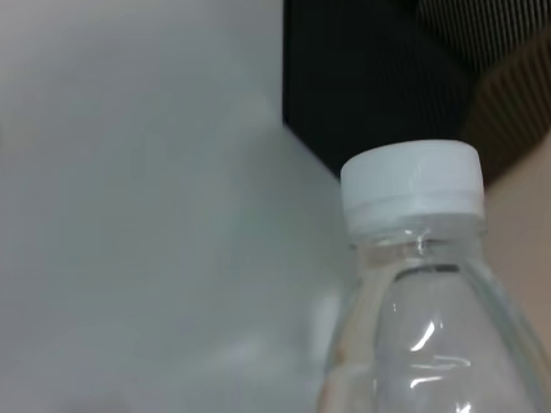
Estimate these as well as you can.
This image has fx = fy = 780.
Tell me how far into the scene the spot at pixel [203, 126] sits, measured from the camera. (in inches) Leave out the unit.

11.9

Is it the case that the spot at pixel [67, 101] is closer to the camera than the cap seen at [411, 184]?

nope

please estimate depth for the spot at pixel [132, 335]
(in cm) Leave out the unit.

27.0

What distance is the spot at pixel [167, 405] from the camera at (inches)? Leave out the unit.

10.2

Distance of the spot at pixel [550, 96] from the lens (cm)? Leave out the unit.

24.9

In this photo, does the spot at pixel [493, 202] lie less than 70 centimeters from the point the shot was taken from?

yep

